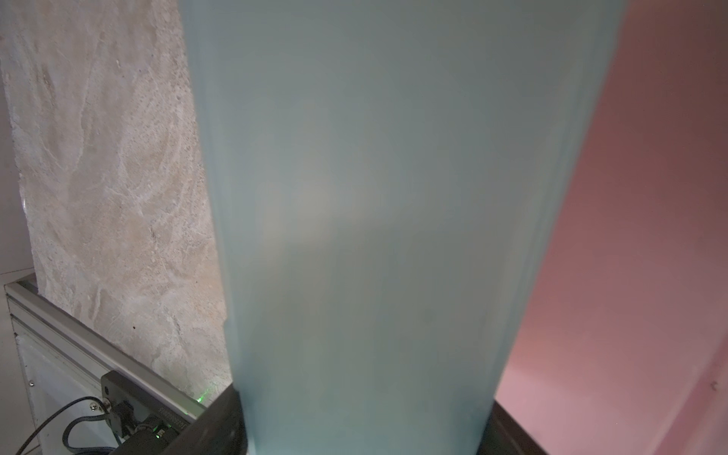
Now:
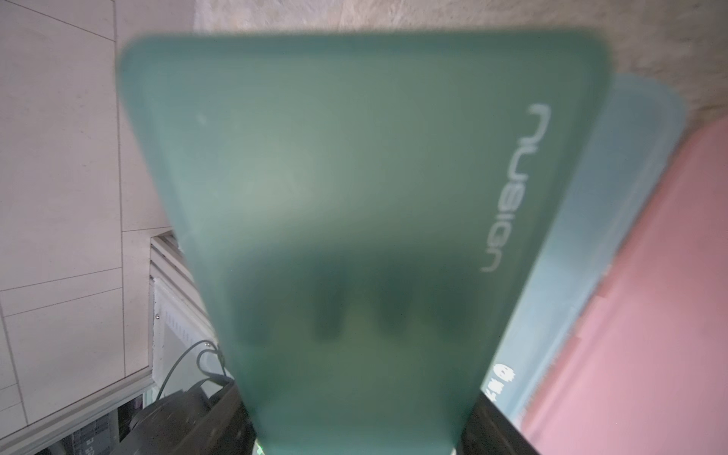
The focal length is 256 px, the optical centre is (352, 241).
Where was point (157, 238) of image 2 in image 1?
[16, 284]
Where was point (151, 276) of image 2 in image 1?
[16, 334]
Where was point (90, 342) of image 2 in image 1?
out of view
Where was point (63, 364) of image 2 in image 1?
out of view
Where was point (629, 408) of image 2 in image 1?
[540, 404]
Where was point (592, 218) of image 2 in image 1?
[468, 185]
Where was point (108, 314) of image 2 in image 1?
out of view
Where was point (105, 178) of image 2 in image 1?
out of view
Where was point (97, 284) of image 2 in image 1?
out of view
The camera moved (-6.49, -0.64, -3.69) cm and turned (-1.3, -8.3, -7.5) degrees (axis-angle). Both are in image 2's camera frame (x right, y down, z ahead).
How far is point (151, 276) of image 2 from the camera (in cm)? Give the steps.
Same point in image 1: (16, 334)
Lens distortion: small
Corrected for the turn = (16, 334) rotated by (1.3, 8.3, 7.5) degrees = (96, 279)
Parallax in x = 96 - 151 = -55 px
Pixels from centre = 96 - 352 = -256 px
Depth = (focal length · move right - pixels from centre · move ahead) / parallax = (256 · (-6.49) - (-256) · (-3.69)) / (-55) = (-1661.44 - 944.64) / (-55) = -2606.08 / (-55) = 47.4 cm
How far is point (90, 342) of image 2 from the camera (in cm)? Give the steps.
Same point in image 1: out of view, so can't triangulate
Depth ≈ 43.5 cm
